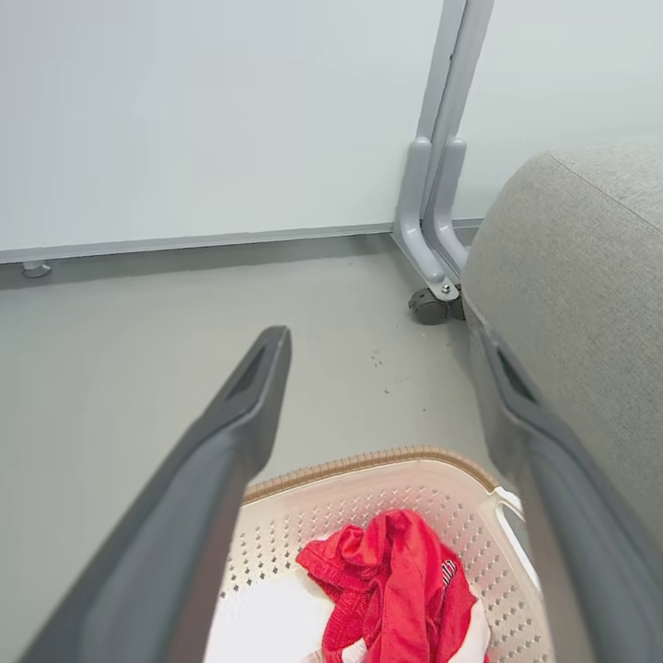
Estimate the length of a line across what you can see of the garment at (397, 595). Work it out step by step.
Real size ≈ 12.4 cm
Endpoints: (332, 613), (463, 578)
Size in pixels = sqrt((463 - 332)^2 + (613 - 578)^2) = 136 px
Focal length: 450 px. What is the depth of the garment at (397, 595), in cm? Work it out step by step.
Depth = focal length * real size / size in pixels = 450 * 12.4 / 136 = 41.0 cm
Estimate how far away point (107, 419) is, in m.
0.536
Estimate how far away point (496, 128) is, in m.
0.762
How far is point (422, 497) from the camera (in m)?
0.420
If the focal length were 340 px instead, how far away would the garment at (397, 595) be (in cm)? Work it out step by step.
Depth = focal length * real size / size in pixels = 340 * 12.4 / 136 = 31.0 cm
